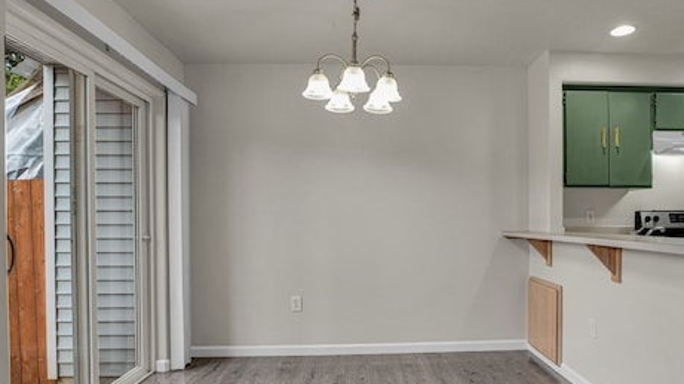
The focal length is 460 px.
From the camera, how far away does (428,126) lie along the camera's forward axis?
387cm

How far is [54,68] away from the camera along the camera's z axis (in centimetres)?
261

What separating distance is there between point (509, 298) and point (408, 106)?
72.8 inches

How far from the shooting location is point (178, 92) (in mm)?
3552

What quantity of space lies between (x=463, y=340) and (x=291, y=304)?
1.48 m

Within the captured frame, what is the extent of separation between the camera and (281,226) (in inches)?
153

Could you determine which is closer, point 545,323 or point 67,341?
point 67,341

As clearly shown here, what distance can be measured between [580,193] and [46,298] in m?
3.84

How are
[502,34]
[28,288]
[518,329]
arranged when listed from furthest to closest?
[518,329] → [502,34] → [28,288]

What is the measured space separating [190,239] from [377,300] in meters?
1.60

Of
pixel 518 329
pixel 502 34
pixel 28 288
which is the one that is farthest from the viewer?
pixel 518 329

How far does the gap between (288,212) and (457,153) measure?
1.50m

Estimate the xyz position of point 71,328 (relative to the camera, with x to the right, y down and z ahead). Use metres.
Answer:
(-1.46, 0.75, 2.63)

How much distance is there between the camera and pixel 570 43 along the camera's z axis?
131 inches

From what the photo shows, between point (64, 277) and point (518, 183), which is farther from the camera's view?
point (518, 183)

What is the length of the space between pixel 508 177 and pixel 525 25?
1.27 meters

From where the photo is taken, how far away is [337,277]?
383 cm

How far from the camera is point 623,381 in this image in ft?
7.81

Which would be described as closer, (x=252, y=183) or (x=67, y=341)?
(x=67, y=341)

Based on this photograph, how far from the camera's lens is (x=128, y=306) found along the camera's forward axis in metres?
3.29

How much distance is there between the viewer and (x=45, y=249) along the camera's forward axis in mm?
2559

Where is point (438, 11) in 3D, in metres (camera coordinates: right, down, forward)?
(0.60, -1.10, 2.86)

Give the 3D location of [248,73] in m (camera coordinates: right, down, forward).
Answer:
(-0.75, -0.96, 3.96)
